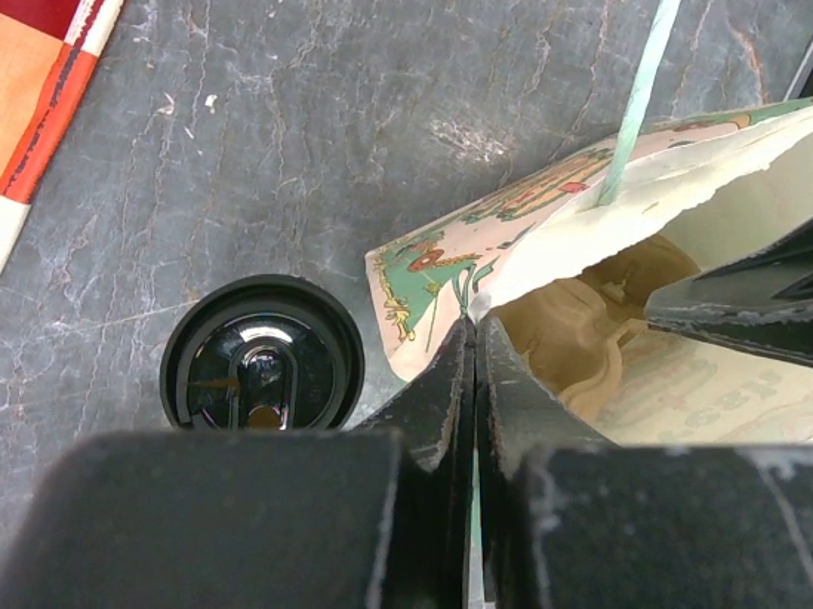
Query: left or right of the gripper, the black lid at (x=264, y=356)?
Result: left
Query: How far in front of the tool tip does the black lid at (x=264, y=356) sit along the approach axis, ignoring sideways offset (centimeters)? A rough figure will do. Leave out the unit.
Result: 5
